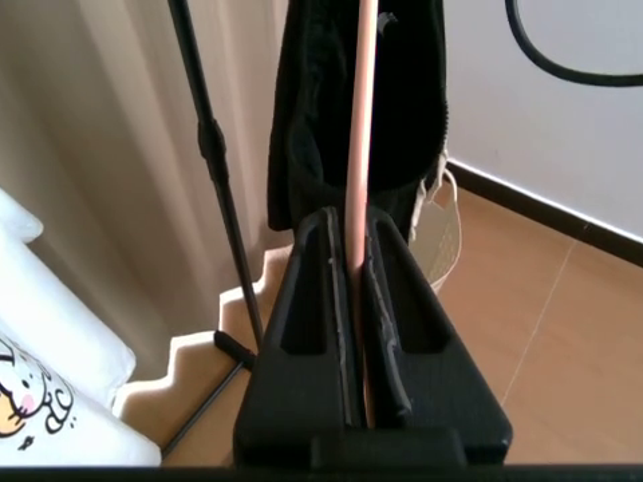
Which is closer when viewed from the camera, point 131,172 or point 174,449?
point 131,172

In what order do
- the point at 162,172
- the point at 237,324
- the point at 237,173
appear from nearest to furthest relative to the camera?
the point at 162,172
the point at 237,173
the point at 237,324

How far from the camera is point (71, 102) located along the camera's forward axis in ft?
2.066

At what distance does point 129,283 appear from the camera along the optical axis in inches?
36.08

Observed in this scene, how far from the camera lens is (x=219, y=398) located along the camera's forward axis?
114.8 cm

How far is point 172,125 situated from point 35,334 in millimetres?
431

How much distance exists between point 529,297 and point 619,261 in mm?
346

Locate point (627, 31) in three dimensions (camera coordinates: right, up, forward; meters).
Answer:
(0.727, 0.498, 1.046)

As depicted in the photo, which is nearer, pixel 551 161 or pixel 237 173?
pixel 237 173

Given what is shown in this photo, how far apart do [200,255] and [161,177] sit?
0.934ft

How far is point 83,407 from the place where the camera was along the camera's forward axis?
0.561m

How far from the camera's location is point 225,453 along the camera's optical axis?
1062mm

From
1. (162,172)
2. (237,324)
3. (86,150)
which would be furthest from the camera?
(237,324)

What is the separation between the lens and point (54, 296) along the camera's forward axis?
0.648 metres

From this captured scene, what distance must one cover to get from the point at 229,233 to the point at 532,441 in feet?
3.017

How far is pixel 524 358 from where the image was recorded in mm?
1217

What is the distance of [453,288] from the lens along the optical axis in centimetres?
137.3

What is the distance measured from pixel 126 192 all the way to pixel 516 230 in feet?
4.099

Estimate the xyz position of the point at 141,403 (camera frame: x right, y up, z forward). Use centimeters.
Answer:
(-47.4, -42.8, 114.5)

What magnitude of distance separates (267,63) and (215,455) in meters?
0.920

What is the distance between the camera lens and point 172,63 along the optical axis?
2.446 feet

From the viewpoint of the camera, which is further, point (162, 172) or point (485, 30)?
point (485, 30)

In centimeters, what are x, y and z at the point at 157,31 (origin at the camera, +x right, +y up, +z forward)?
(-26.5, 34.0, 70.2)
